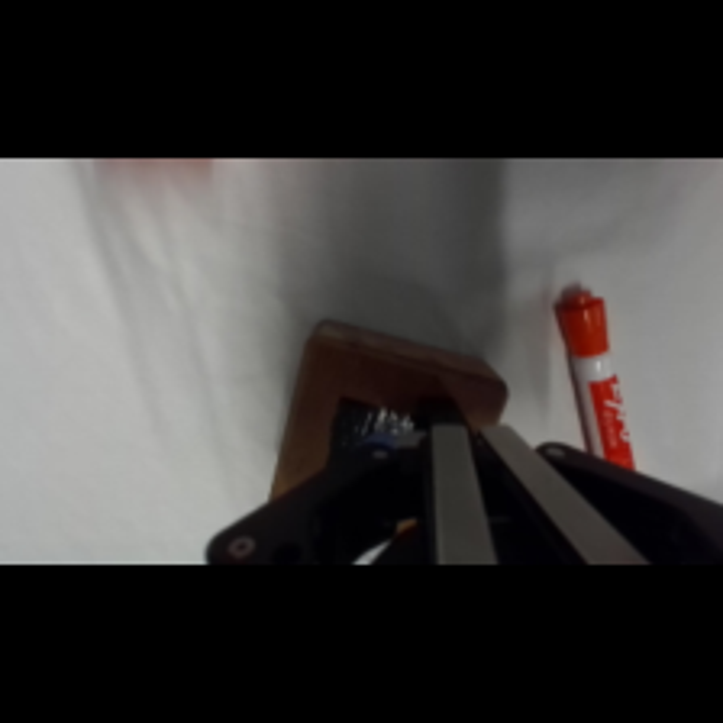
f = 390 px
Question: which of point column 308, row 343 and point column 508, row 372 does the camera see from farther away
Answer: point column 508, row 372

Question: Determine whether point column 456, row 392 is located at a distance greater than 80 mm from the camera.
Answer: yes

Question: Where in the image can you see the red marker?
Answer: column 592, row 388

